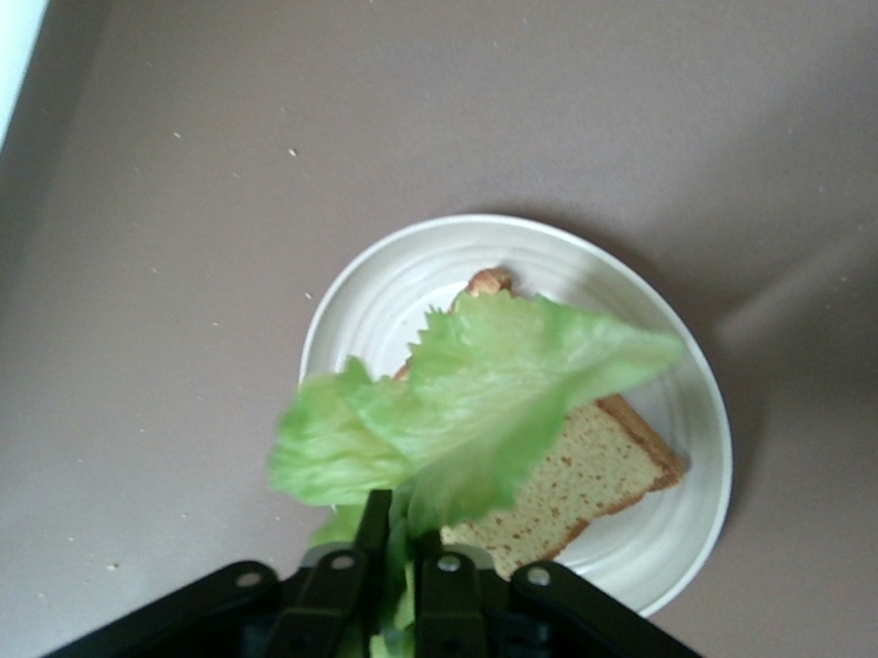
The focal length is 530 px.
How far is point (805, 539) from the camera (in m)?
0.212
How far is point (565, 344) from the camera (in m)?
0.170
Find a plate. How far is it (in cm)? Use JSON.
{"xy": [686, 533], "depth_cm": 20.9}
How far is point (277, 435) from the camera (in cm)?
17.8
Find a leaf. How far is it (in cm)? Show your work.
Location: (468, 406)
Endpoints: (305, 502), (621, 321)
Size in the image = sqrt((621 - 305)^2 + (502 - 321)^2) = 364 px
Real size ≈ 12.0 cm
Depth = focal length * real size / size in the image = 530 * 12.0 / 364 = 17.5 cm
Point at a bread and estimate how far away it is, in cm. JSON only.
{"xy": [590, 473], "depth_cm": 20.1}
